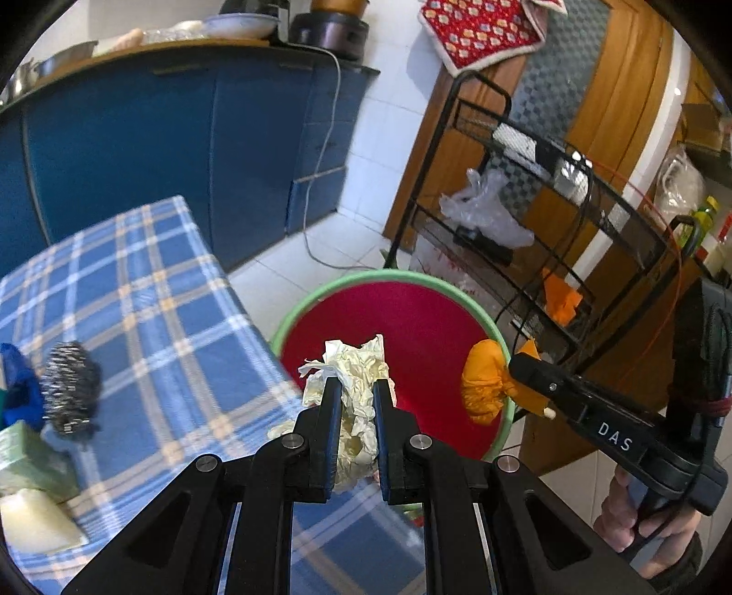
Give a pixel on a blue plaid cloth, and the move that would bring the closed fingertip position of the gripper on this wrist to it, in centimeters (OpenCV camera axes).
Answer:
(151, 293), offset (-18.1, -5.2, 6.6)

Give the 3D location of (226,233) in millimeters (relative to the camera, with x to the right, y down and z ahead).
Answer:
(-438, -261, 829)

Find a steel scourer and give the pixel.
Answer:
(71,385)

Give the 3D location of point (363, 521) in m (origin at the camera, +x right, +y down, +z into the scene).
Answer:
(0.002, 0.120, 0.131)

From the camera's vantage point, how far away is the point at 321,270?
1113 millimetres

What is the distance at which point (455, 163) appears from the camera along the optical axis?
96.3cm

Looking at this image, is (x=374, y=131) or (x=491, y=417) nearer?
(x=491, y=417)

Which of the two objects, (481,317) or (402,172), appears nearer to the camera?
(481,317)

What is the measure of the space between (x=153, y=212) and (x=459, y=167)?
3.485ft

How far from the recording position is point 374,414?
4.26 inches

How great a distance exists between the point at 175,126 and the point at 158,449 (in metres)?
0.664

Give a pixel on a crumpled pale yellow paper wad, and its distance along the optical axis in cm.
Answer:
[355,366], 12.3 cm

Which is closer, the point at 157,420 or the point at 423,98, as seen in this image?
the point at 157,420

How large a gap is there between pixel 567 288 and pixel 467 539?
0.555 metres

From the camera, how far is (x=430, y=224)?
19.76 inches

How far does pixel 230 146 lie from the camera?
62.2cm

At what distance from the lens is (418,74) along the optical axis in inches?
32.79

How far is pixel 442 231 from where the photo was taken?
505mm

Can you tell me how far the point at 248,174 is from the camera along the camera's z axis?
29.85 inches

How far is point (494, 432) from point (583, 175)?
1.135 ft
